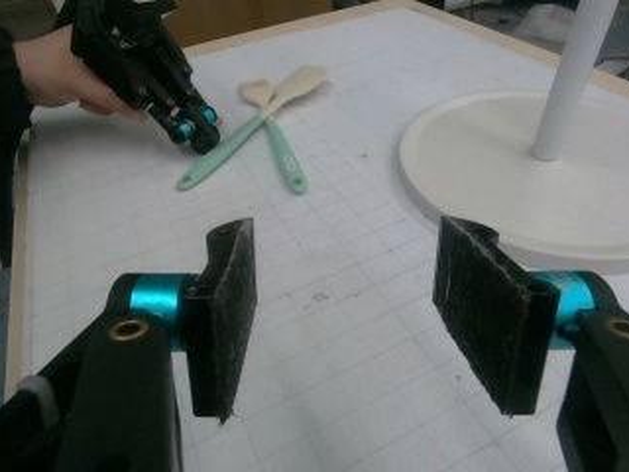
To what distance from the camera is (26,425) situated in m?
0.061

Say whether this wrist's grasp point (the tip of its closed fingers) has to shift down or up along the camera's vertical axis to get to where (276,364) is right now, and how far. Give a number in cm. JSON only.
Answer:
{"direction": "down", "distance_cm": 5.7}

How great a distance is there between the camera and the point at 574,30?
0.253 meters

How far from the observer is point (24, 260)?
0.946 feet

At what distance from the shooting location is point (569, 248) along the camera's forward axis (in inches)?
9.58

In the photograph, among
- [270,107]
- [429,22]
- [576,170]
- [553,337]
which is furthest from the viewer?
[429,22]

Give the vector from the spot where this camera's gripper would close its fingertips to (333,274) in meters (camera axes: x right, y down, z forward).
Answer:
(0.005, 0.015, 0.144)

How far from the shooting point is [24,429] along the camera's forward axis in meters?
0.060

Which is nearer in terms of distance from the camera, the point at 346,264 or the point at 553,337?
the point at 553,337

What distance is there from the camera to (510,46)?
50.1 centimetres

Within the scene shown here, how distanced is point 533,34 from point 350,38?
2.103 m

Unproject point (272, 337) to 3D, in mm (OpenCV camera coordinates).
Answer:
(-23, 54, 228)

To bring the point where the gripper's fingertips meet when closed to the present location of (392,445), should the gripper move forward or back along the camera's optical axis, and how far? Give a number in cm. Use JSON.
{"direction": "forward", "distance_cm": 7.1}

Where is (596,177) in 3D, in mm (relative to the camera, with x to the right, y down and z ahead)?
(187, -38, 286)

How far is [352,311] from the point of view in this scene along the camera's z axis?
23.6 cm

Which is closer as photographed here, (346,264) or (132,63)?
(346,264)

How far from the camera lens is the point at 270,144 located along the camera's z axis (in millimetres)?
368

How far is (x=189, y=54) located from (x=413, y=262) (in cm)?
47.2

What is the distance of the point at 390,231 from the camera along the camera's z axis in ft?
0.919

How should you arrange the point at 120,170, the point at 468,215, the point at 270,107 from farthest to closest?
the point at 270,107, the point at 120,170, the point at 468,215

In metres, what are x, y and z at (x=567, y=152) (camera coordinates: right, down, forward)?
(0.181, -0.060, 0.309)

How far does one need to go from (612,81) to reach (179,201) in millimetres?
424

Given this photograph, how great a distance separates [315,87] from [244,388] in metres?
0.328

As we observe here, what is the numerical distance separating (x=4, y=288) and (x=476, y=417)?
0.375 metres

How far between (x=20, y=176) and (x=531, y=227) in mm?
405

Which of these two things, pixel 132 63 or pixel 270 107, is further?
pixel 270 107

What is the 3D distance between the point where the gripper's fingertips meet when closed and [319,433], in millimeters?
111
